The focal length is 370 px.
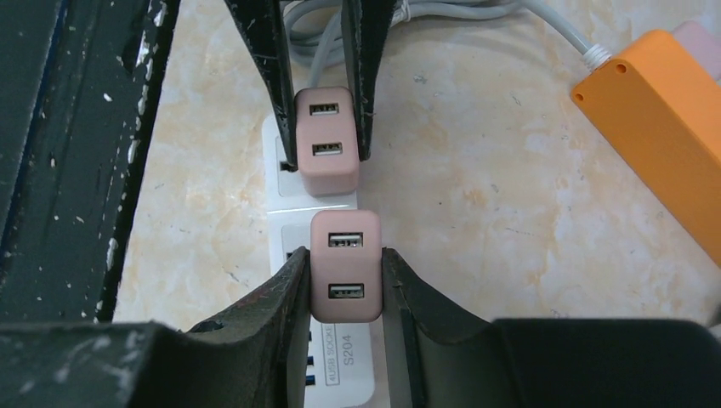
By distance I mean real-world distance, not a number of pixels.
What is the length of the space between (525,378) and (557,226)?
8.83 inches

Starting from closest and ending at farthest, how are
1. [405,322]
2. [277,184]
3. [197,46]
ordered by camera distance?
[405,322] < [277,184] < [197,46]

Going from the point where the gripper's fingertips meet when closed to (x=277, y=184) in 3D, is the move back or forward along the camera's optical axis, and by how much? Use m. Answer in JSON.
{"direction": "forward", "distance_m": 0.066}

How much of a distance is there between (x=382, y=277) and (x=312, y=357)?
8.7 cm

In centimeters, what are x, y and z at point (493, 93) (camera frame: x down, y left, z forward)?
(-7.5, -8.7, 24.0)

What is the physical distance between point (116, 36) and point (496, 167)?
26.0 cm

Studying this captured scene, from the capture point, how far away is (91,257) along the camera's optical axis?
21.8cm

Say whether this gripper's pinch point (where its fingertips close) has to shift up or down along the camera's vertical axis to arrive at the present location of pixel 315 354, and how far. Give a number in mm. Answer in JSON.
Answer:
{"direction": "down", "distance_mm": 57}

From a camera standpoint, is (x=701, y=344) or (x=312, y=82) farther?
(x=312, y=82)

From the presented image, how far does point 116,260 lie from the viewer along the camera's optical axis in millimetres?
220

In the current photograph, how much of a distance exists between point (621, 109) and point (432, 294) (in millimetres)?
198

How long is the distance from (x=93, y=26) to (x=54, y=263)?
0.152 meters

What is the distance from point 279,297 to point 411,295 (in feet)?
0.109

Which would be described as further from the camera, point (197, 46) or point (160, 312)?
point (197, 46)

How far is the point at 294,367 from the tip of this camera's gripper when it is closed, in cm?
6.2

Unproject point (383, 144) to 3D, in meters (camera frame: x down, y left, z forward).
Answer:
(-0.039, -0.015, 0.234)

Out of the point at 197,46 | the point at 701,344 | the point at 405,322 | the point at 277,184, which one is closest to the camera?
the point at 701,344

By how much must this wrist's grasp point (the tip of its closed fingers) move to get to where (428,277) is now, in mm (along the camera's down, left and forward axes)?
(23, -45, 75)

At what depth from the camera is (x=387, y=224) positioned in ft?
0.746

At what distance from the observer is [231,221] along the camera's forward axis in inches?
8.86

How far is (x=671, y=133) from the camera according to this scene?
20.0 cm

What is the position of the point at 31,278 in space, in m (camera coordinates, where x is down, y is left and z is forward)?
(0.042, 0.194, 0.215)

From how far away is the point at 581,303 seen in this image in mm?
225

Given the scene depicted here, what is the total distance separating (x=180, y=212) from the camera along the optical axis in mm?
225

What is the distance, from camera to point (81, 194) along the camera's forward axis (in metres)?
0.222

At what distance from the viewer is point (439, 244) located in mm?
227
